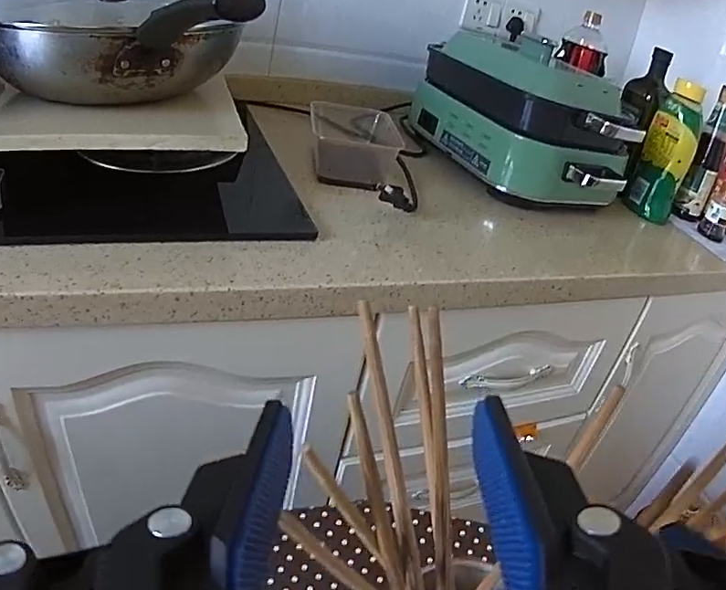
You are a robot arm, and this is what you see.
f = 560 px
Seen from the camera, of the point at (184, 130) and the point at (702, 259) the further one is the point at (702, 259).
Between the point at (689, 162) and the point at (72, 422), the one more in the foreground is the point at (72, 422).
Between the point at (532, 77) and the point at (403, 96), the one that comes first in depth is the point at (532, 77).
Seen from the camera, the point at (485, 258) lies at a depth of 23.0 in.
